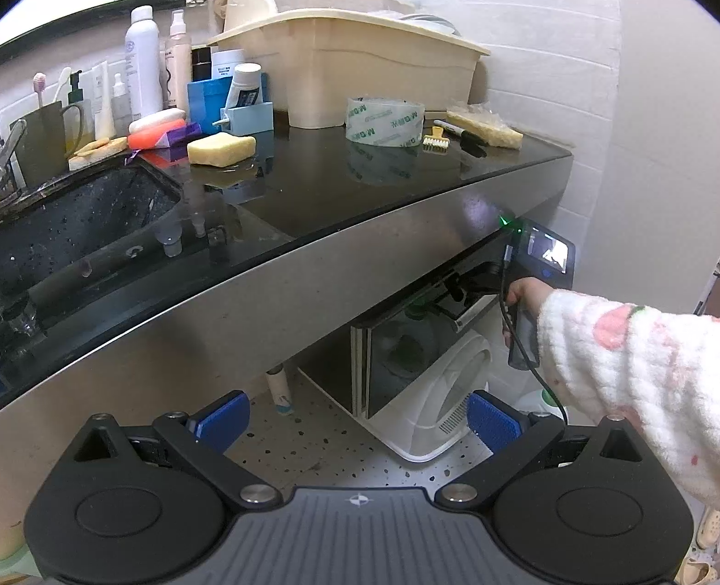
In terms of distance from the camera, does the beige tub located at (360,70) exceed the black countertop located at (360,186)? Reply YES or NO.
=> YES
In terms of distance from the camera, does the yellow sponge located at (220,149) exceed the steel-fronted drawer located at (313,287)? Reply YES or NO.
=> YES
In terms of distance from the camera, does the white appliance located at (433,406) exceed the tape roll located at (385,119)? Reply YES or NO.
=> YES
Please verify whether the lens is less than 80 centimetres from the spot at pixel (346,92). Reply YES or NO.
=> YES
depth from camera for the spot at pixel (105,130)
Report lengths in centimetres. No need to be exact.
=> About 38 centimetres.
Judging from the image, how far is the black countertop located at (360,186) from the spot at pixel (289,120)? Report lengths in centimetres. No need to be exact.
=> Just about 25 centimetres.
